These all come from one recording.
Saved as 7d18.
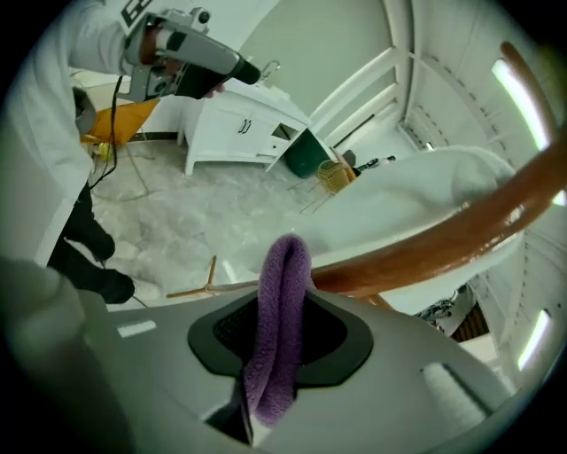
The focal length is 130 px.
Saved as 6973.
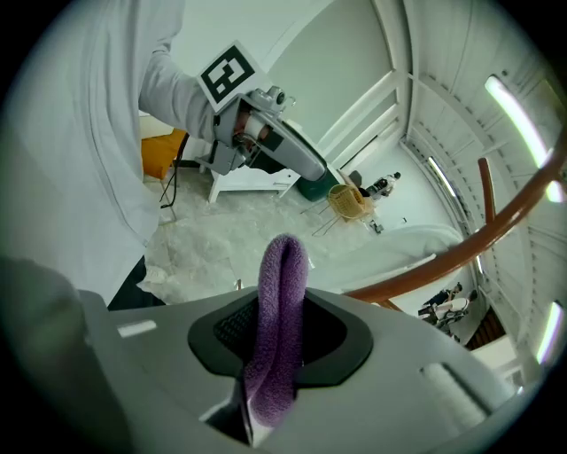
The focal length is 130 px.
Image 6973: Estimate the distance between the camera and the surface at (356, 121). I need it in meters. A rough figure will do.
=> Looks like 1.7 m.
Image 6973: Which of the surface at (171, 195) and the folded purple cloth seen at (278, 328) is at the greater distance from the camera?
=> Looks like the surface at (171, 195).
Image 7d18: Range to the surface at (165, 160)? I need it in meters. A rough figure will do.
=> Close to 0.9 m.
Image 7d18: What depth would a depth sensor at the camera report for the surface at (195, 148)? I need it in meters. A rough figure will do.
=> Close to 0.8 m.
